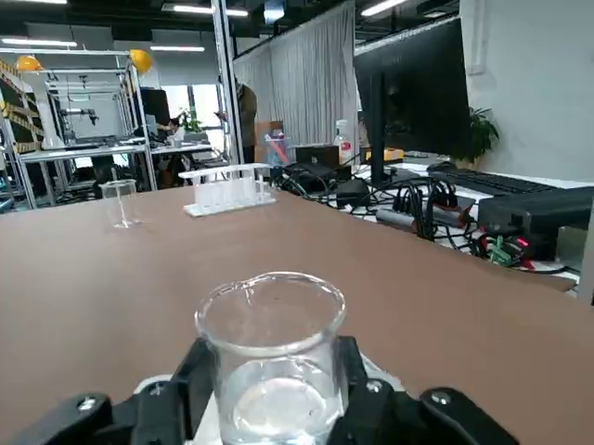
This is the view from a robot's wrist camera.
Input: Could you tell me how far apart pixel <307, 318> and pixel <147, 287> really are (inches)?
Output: 15.2 inches
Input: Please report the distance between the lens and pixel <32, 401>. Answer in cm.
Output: 29.2 centimetres
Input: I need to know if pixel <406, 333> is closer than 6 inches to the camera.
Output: no
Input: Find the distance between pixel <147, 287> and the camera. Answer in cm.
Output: 49.1 centimetres
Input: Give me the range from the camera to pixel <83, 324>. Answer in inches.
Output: 15.9 inches
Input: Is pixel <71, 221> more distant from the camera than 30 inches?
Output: yes
